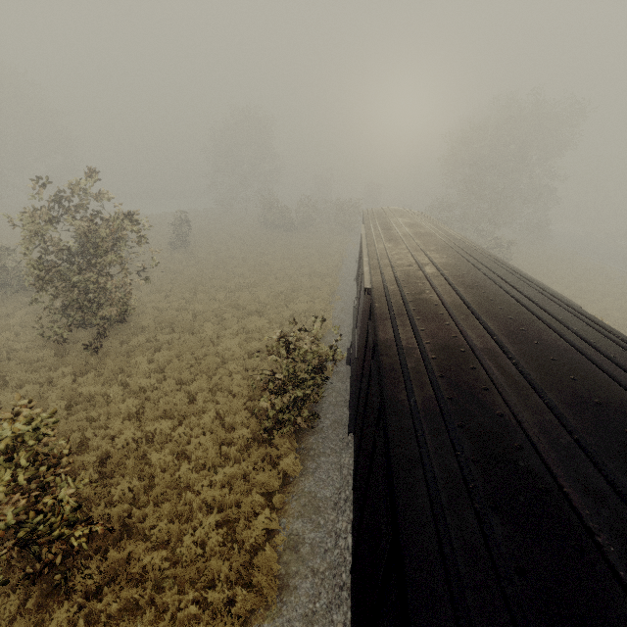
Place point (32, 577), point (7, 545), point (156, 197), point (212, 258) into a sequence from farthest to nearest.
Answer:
point (156, 197)
point (212, 258)
point (32, 577)
point (7, 545)

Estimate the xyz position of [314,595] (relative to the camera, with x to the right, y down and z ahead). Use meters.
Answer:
(0.03, 4.99, 5.55)

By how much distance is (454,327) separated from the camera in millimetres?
3947

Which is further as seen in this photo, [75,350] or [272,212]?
[272,212]

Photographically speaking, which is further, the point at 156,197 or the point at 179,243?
the point at 156,197

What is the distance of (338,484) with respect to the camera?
7539mm

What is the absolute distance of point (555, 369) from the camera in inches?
120

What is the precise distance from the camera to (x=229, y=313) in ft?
54.4

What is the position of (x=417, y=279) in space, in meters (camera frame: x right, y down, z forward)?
(1.91, -0.62, 5.74)

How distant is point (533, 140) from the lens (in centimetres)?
2948

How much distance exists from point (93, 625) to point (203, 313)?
40.8 ft

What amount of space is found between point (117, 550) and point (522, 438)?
8.01 metres

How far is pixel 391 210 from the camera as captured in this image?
15.8 metres

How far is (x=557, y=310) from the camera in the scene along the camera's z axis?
15.6 ft

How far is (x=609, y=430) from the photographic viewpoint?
2.33m

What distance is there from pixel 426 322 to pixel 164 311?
15652mm

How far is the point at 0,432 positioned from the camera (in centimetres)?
511

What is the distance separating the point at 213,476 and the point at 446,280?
732 centimetres

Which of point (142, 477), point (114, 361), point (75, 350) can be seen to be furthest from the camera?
point (75, 350)
